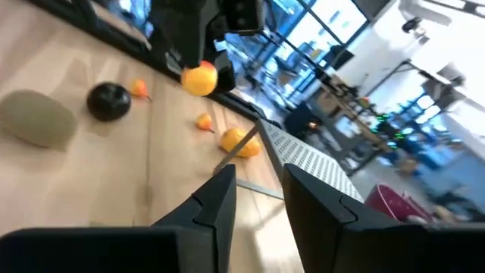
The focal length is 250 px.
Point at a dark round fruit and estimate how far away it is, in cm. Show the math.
Pixel: (108, 97)
Edges: (108, 83), (108, 120)
Span in pixels = 120 − 83 = 37 px
Actual span ≈ 5.5 cm
Distance from the camera = focal length × actual span ÷ span in pixels = 250 × 5.5 ÷ 37 = 37.2 cm
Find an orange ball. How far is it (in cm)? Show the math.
Pixel: (199, 76)
Edges: (181, 78), (217, 78)
Span in pixels = 217 − 181 = 36 px
Actual span ≈ 3.1 cm
Distance from the camera = focal length × actual span ÷ span in pixels = 250 × 3.1 ÷ 36 = 21.5 cm
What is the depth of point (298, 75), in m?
4.575
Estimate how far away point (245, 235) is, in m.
0.385
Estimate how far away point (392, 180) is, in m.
3.961
